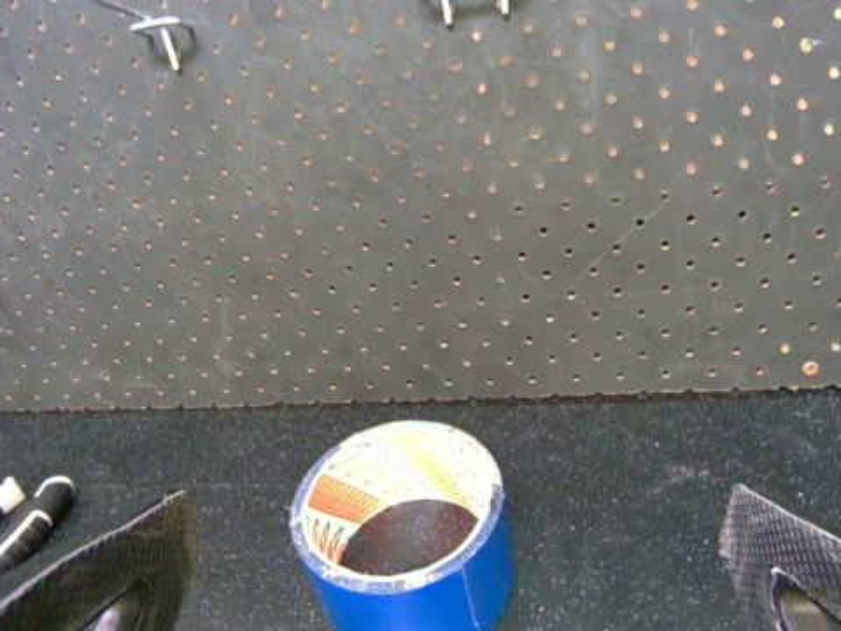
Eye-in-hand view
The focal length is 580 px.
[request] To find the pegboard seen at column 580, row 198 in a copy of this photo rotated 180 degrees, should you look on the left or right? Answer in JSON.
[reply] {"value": "left"}
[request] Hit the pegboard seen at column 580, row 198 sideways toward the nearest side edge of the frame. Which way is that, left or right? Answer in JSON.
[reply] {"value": "right"}
